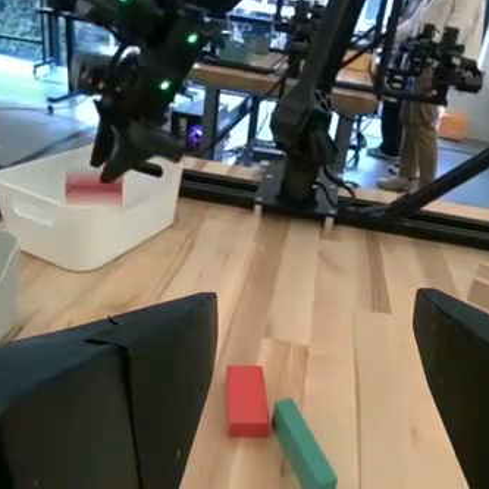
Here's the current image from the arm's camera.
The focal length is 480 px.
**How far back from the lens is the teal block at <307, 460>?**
The depth is 31.5 centimetres.

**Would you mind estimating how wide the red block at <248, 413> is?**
roughly 3.0 centimetres

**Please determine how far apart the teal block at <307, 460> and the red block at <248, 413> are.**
Best guess: 6.0 centimetres.

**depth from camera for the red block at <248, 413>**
That's 35.5 centimetres.

